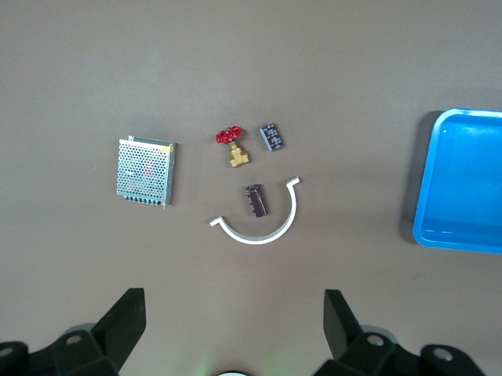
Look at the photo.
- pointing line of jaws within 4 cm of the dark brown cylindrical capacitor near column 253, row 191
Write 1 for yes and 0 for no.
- 1
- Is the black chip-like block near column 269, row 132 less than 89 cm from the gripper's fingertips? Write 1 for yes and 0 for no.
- 1
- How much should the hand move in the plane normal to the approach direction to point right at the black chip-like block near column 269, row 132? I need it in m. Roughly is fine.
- 0.04 m right, 0.14 m up.
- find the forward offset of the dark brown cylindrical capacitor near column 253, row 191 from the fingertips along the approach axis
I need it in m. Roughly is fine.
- Approx. 0.44 m.
